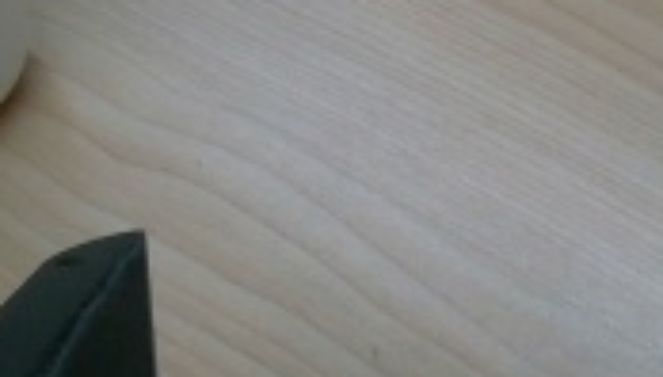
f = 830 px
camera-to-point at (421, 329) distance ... 21.2 centimeters.
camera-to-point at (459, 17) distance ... 26.1 centimeters.
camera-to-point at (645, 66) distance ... 24.6 centimeters.
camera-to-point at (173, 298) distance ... 22.2 centimeters.
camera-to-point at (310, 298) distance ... 21.9 centimeters.
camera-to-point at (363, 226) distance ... 22.8 centimeters.
